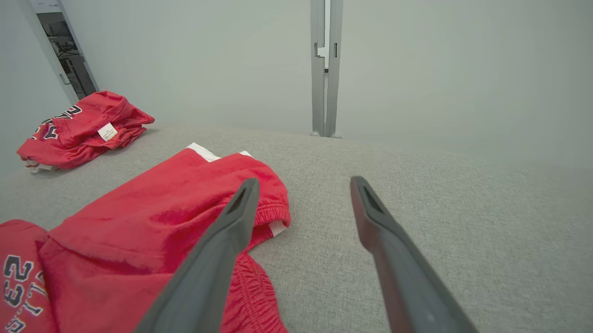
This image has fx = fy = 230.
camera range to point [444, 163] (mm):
336
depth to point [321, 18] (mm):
584
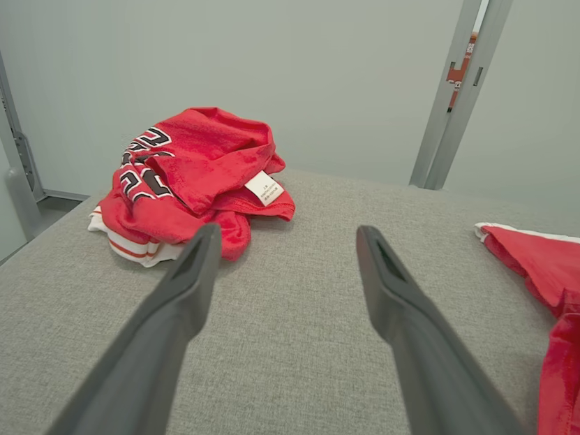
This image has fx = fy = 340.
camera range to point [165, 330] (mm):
71
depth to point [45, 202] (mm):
898
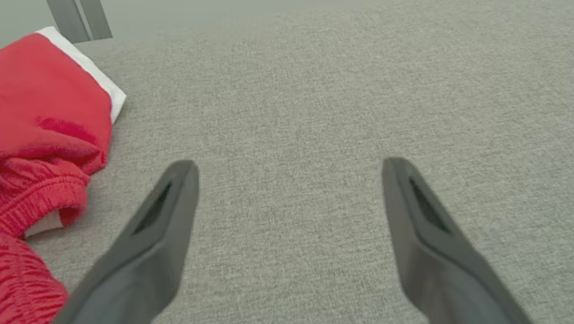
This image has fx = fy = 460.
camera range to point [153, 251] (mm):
82
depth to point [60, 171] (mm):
218
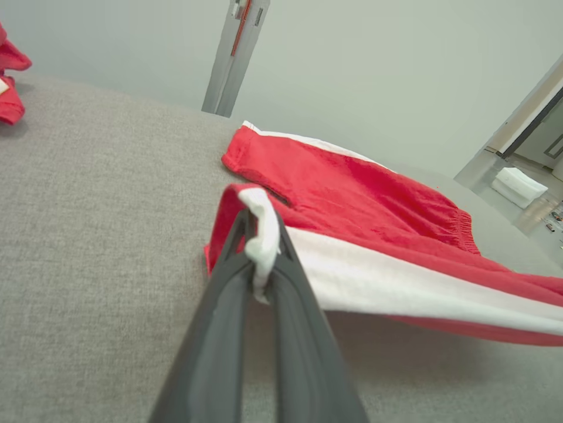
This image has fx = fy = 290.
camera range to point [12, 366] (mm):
114
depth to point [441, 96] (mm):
902
